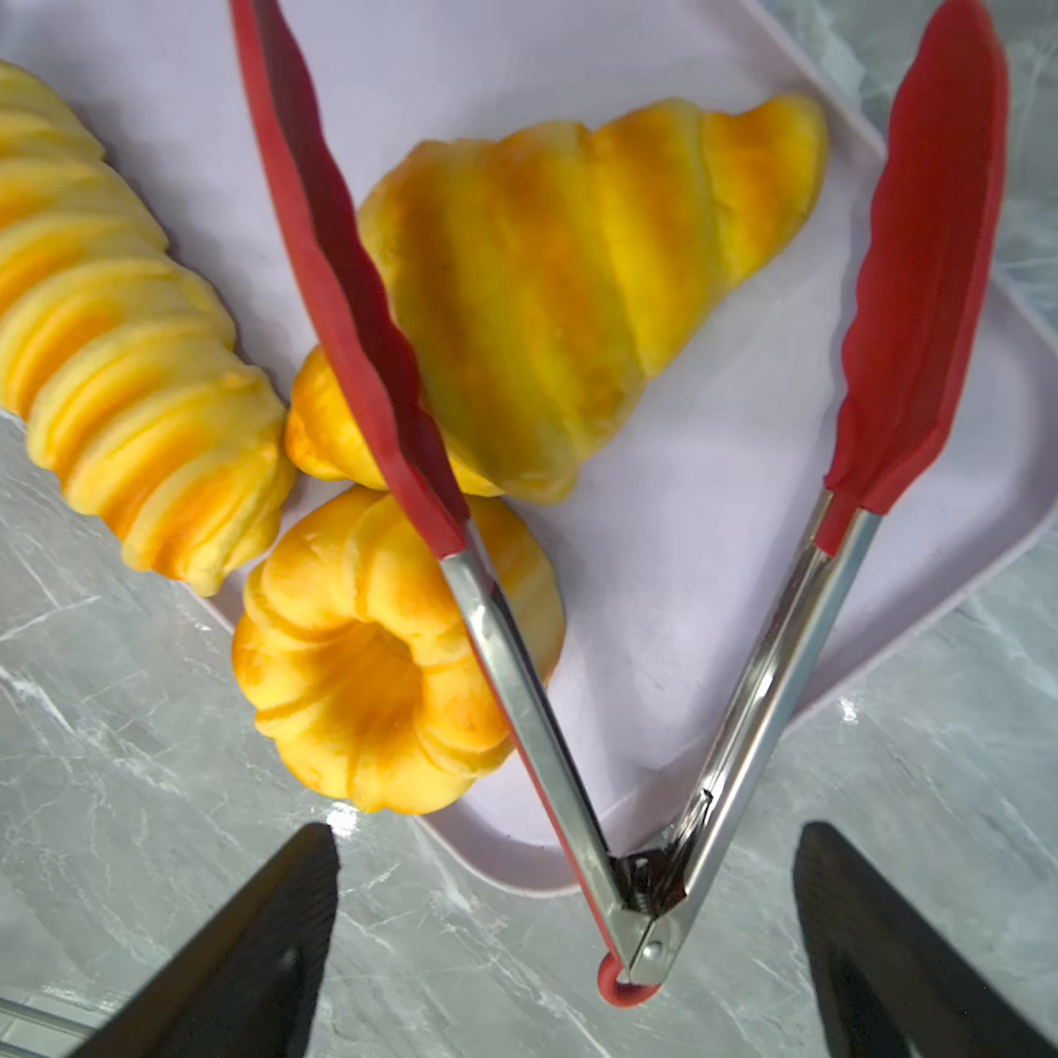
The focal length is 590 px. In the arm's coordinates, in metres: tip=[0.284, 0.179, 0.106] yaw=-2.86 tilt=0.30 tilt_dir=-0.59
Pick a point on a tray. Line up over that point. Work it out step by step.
Tray: at (669, 541)
Spot straight below the gripper: (628, 620)
Offset right in the image ≈ 0.011 m
Offset up in the image ≈ 0.024 m
Image right, in the arm's axes = (cos(yaw), sin(yaw)) = (cos(-2.86), sin(-2.86)) = (-0.961, -0.278)
Image up, in the arm's axes = (-sin(yaw), cos(yaw)) = (0.278, -0.961)
Move = offset right × image right + offset up × image up = 0.011 × (-0.961, -0.278) + 0.024 × (0.278, -0.961) = (-0.004, -0.026) m
Target = tip + move = (0.284, 0.179) + (-0.004, -0.026) = (0.280, 0.153) m
Distance to move = √((-0.004)² + (-0.026)²) = 0.026 m
Lined up before the move (within 0.02 m)? 0.026 ≥ 0.02, so no
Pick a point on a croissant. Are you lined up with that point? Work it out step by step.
Croissant: at (17, 229)
Spot straight below the gripper: (628, 620)
Offset right in the image ≈ -0.152 m
Offset up in the image ≈ 0.100 m
Image right, in the arm's axes = (cos(yaw), sin(yaw)) = (cos(-2.86), sin(-2.86)) = (-0.961, -0.278)
Image up, in the arm's axes = (-sin(yaw), cos(yaw)) = (0.278, -0.961)
Move = offset right × image right + offset up × image up = -0.152 × (-0.961, -0.278) + 0.100 × (0.278, -0.961) = (0.174, -0.054) m
Target = tip + move = (0.284, 0.179) + (0.174, -0.054) = (0.458, 0.125) m
Distance to move = √(0.174² + (-0.054)²) = 0.182 m
Lined up (within 0.02 m)? 0.182 ≥ 0.02, so no
